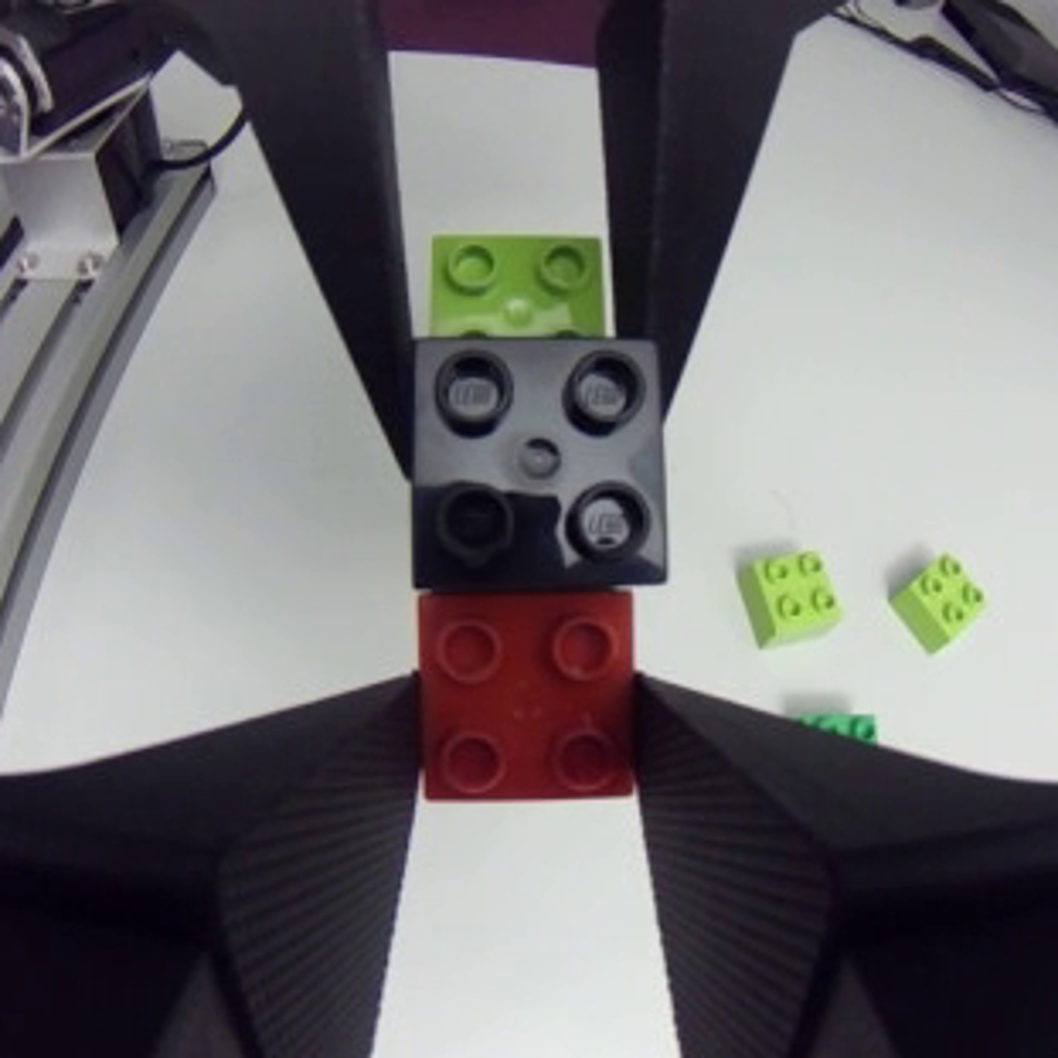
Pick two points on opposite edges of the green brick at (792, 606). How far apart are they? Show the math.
True size ≈ 3.4 cm
Edges: (777, 557), (802, 639)
Apparent size = sqrt((802 - 777)^2 + (639 - 557)^2) = 86 px
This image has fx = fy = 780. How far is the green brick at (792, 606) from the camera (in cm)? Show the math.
Depth = focal length * true size / apparent size = 780 * 3.4 / 86 = 30.8 cm
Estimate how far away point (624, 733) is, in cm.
10.5
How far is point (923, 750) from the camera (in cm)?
28.0
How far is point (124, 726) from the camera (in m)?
0.248
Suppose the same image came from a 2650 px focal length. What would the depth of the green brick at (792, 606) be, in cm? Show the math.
Depth = focal length * true size / apparent size = 2650 * 3.4 / 86 = 104.8 cm
